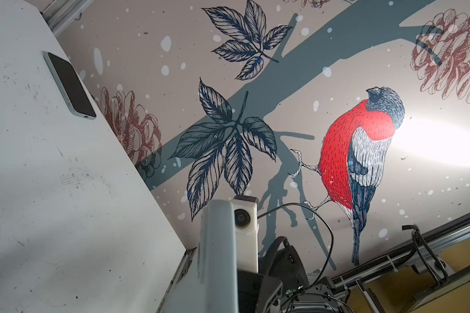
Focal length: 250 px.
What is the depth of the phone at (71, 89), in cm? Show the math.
Physical size ~ 15.6 cm
Endpoints: (55, 55), (85, 118)
Size in pixels = sqrt((85 - 55)**2 + (118 - 55)**2) = 70 px
Depth = focal length * physical size / size in pixels = 250 * 15.6 / 70 = 55.7 cm
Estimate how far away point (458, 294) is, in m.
0.740
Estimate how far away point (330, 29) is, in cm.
58.1
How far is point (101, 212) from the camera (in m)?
0.476
